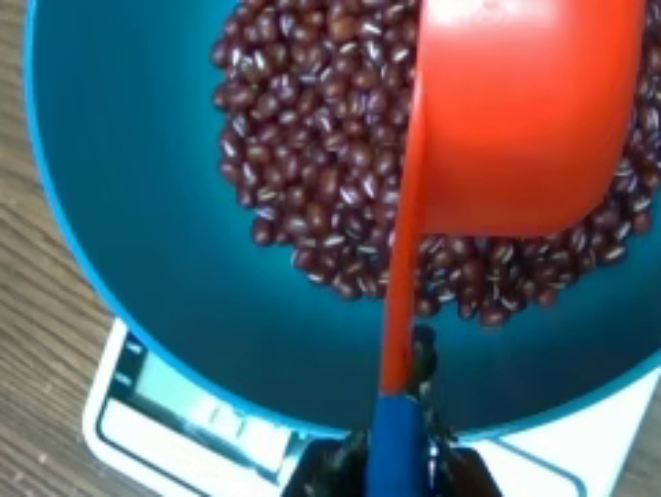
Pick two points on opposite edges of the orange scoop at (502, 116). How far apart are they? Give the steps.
Actual span ≈ 3.1 cm
Opposite edges: (414, 105), (624, 131)
Span in the image = √((624 - 414)² + (131 - 105)²) = 212 px
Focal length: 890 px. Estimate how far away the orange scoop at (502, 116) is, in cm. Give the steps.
Depth = focal length × actual span / span in the image = 890 × 3.1 / 212 = 13.0 cm
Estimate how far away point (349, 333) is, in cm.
21.8
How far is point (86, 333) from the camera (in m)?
0.295
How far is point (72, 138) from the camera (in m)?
0.197
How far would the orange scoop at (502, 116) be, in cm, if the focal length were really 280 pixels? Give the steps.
Depth = focal length × actual span / span in the image = 280 × 3.1 / 212 = 4.1 cm
